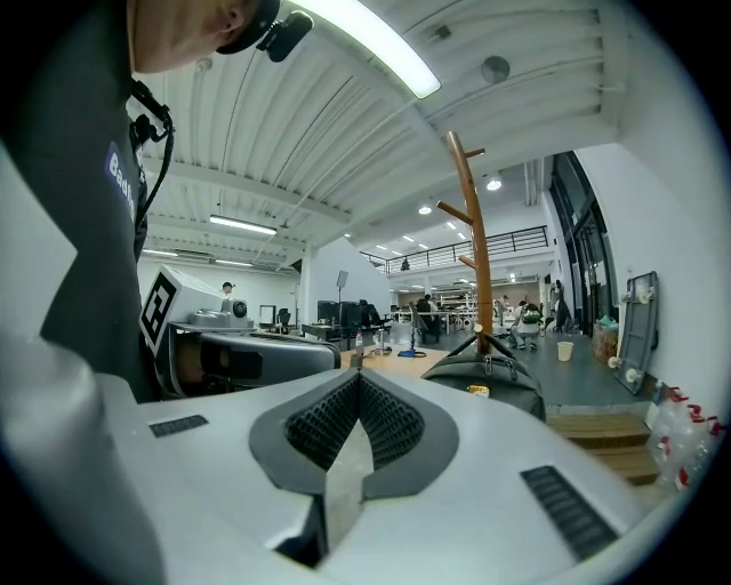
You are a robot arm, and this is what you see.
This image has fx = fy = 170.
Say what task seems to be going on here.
No clear task can be made out, though someone is standing right beside the gripper in a workshop-like office.
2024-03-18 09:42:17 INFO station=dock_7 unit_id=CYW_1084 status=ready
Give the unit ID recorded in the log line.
CYW_1084
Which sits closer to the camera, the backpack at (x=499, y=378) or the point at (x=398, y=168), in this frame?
backpack at (x=499, y=378)
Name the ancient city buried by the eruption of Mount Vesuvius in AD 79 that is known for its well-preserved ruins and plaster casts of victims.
Pompeii
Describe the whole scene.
This is a fisheye view of a large, bright indoor space with a white ribbed ceiling, strip lights and a railed upper level. A person in a dark top stands close by on the left, next to a grey and white device with a small camera, while a wooden coat stand and a dark bag are just beyond the gripper. Desks and several people are in the background, and clear plastic bottles with red caps sit on the right.
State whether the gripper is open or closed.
The gripper looks closed, or nearly so, with its jaws meeting at the tip.
